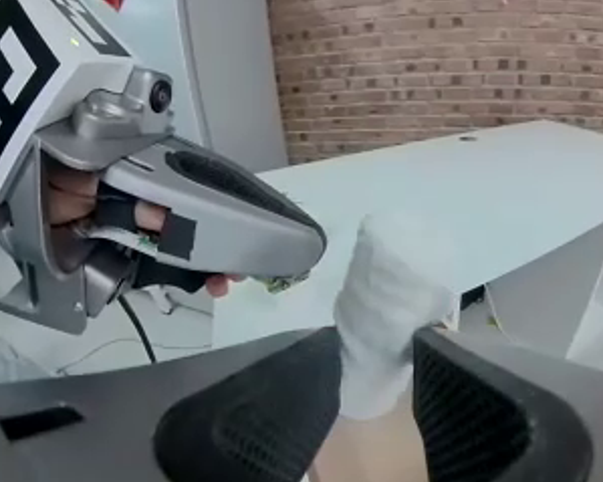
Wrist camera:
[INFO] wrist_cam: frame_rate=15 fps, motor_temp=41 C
Q1. Looking at this photo, what's the depth of the point at (x=351, y=289)? Give it in cm.
A1. 11.2 centimetres

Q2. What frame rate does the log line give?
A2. 15 fps

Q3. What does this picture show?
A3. A gripper's black-padded jaws hold a crumpled white item near a white table, with a second grey gripper device at the left and a brick wall behind.

Q4. Give me the depth of the point seen at (x=382, y=287). Give it in cm.
A4. 10.2 centimetres

Q5. Find the depth of the point at (x=160, y=9). Give it in cm.
A5. 74.2 centimetres

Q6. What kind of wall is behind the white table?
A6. A brick wall is behind the white table.

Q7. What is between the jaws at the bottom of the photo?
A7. The jaws are holding a crumpled, white, cloth-like item.

Q8. Less than 100 centimetres from the camera: is that where the point at (x=347, y=247) is? (Y/N)
A8. Y

